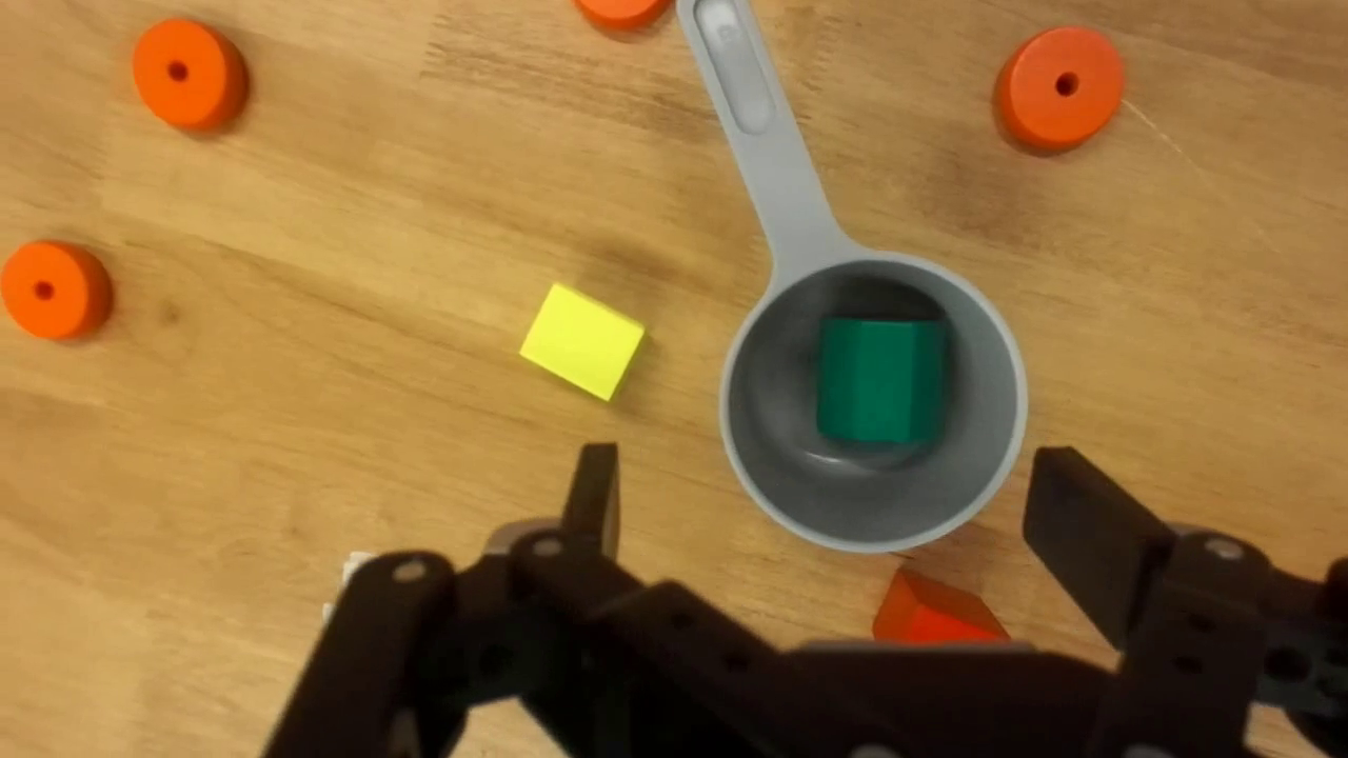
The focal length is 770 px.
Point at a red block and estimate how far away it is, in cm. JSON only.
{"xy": [933, 614], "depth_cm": 25.1}
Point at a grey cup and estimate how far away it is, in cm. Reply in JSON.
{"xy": [868, 498], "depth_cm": 25.4}
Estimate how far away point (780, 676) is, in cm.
8.1
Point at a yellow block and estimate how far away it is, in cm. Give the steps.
Location: (582, 340)
Opposite edges: (536, 317), (628, 364)
Span in pixels = sqrt((628 - 536)^2 + (364 - 317)^2) = 103 px
Physical span ≈ 3.4 cm
Depth = focal length * physical span / span in pixels = 770 * 3.4 / 103 = 25.4 cm
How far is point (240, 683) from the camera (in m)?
0.314
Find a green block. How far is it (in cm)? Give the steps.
Location: (881, 356)
Opposite edges: (818, 378), (943, 383)
Span in pixels = sqrt((943 - 818)^2 + (383 - 378)^2) = 125 px
Physical span ≈ 3.8 cm
Depth = focal length * physical span / span in pixels = 770 * 3.8 / 125 = 23.4 cm
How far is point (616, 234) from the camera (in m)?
0.275
